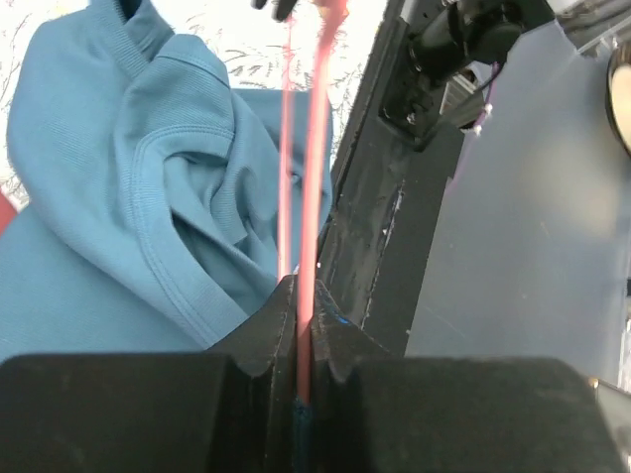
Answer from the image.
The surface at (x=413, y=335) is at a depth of thirty-nine centimetres.
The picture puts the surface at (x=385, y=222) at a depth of thirty-nine centimetres.
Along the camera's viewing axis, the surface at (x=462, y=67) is forty centimetres out.
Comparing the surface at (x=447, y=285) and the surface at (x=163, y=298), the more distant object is the surface at (x=447, y=285).
